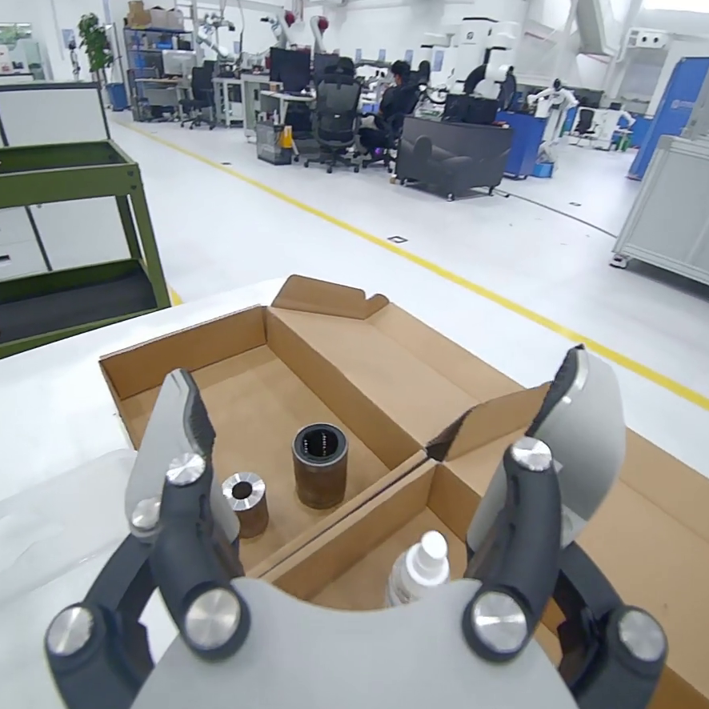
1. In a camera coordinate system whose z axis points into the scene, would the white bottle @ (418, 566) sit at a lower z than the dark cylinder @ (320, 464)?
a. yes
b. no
a.
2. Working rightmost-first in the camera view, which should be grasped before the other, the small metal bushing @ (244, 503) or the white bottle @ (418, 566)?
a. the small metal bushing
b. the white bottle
b.
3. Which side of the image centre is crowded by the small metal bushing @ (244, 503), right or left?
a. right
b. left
b.
